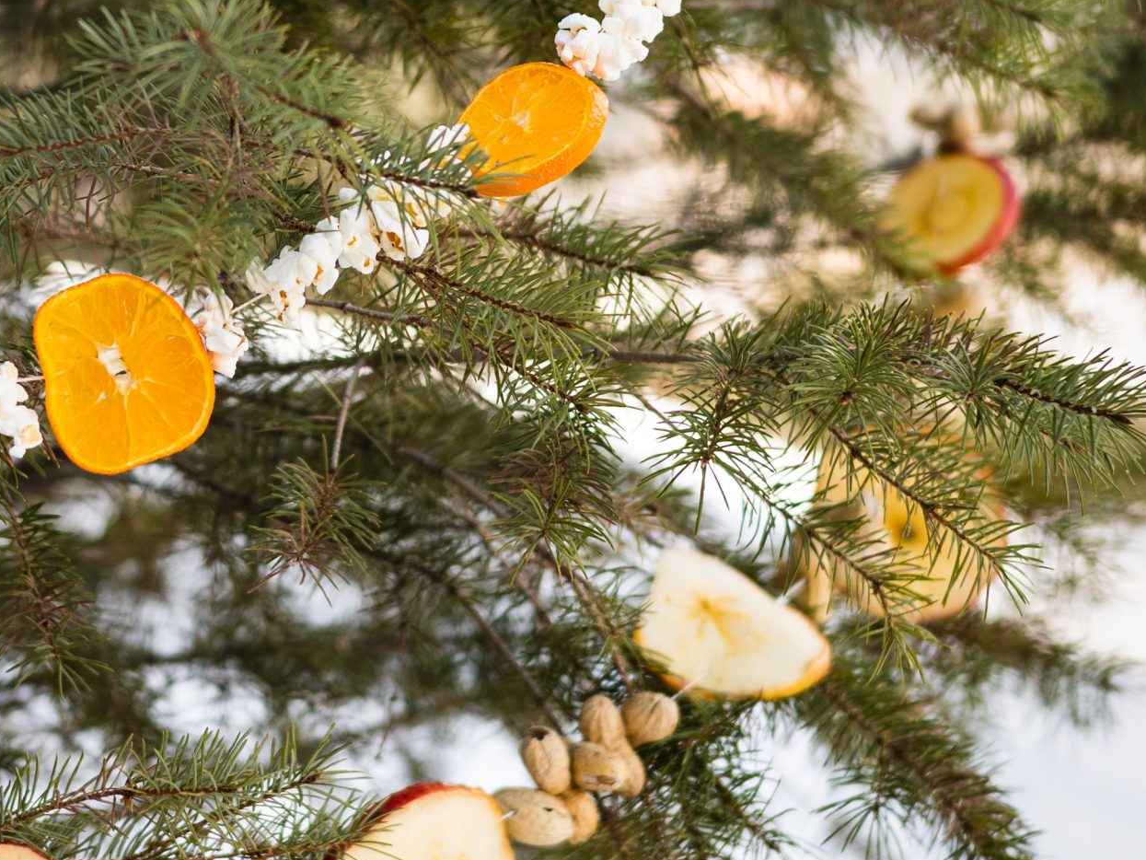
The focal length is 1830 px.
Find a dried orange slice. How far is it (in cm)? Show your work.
Position in the image: (121, 372)
Edge pixels: (83, 283), (158, 459)
Span in the image = √((158 - 83)² + (459 - 283)²) = 191 px
Actual span ≈ 6.6 cm
Depth = focal length × actual span / span in the image = 1830 × 6.6 / 191 = 63.2 cm
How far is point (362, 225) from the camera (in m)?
0.593
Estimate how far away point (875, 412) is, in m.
0.618
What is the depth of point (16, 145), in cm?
57.5
